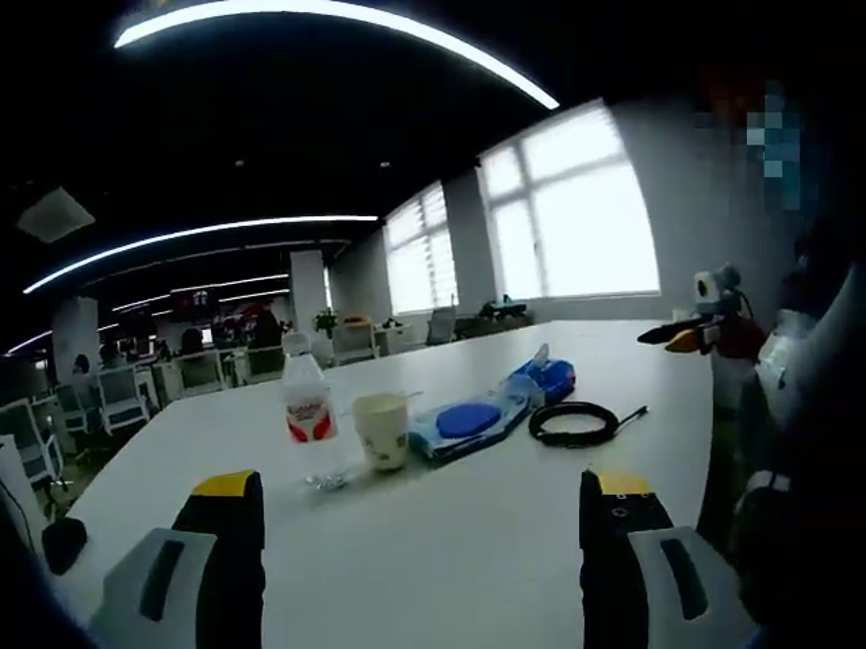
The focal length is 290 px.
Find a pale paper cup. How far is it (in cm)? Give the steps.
Location: (380, 431)
Endpoints: (357, 431), (406, 431)
Apparent span = 406 - 357 = 49 px
Actual span ≈ 5.6 cm
Depth = focal length * actual span / apparent span = 290 * 5.6 / 49 = 33.1 cm
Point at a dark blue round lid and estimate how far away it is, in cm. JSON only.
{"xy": [468, 421], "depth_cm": 40.3}
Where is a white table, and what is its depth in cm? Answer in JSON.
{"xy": [514, 540], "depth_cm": 18.4}
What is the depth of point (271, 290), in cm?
458.1
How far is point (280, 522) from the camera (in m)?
0.221
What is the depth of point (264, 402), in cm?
68.5
